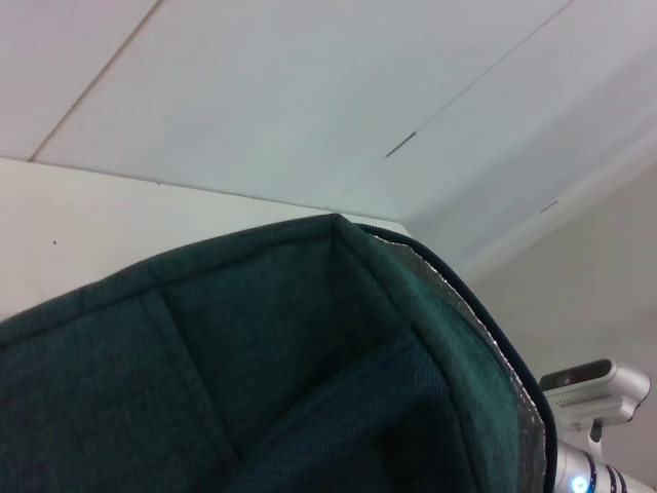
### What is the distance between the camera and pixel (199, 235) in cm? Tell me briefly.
About 55 cm from the camera.

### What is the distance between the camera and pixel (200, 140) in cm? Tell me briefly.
About 51 cm from the camera.

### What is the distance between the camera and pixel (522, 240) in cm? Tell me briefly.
About 148 cm from the camera.

